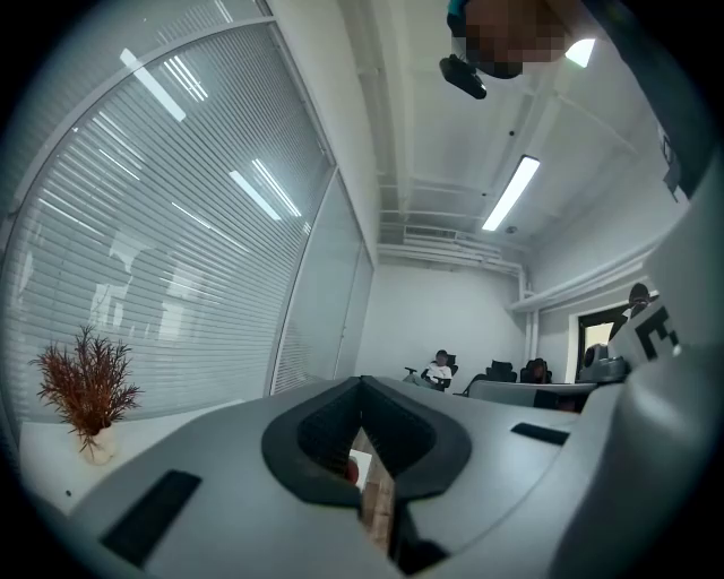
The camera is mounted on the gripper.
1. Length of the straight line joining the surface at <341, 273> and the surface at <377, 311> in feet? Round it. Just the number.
5
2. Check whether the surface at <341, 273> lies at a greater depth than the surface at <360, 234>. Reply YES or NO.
NO
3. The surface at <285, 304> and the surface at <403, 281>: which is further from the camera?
surface at <403, 281>
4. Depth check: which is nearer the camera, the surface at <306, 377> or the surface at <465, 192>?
surface at <306, 377>
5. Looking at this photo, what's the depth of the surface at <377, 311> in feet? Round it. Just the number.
10
